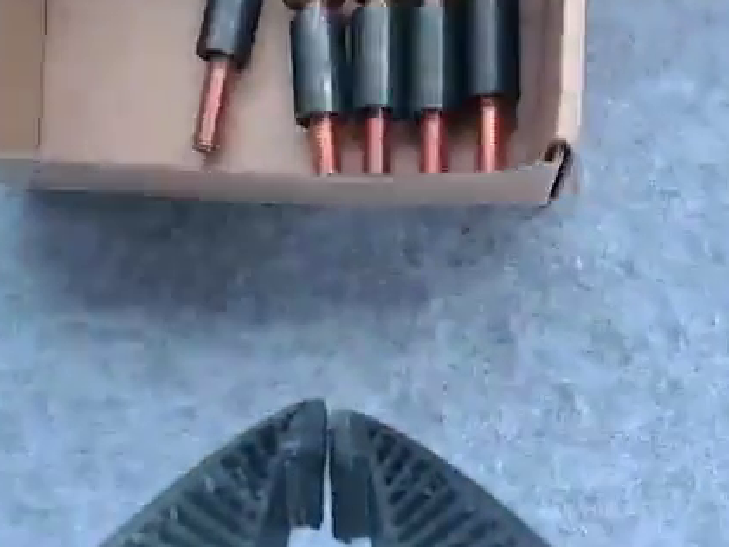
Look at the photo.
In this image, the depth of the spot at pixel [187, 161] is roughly 277 mm.
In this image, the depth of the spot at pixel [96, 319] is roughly 277 mm.
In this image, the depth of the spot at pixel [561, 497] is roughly 233 mm.
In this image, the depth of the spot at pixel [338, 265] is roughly 262 mm.
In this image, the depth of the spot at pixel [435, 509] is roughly 102 mm.
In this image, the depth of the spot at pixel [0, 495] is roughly 273 mm.
